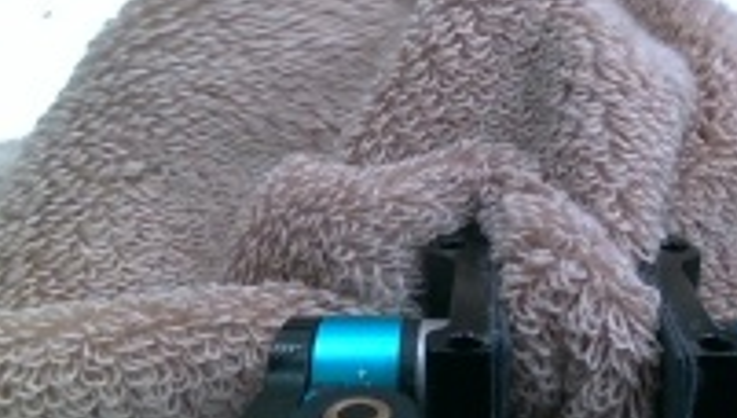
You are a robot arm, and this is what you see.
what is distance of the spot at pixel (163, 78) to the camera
~12.6 centimeters.
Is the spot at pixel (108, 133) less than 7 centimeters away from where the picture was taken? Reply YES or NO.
NO.
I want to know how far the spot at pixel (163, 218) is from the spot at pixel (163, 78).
~2.1 centimeters.
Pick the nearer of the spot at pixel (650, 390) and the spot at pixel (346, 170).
The spot at pixel (650, 390).
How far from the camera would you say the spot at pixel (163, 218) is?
~12.4 centimeters.
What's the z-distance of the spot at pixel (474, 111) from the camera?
~11.3 centimeters.
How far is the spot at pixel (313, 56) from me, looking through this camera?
~13.1 centimeters.
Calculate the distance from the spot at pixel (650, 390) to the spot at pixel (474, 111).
~4.8 centimeters.
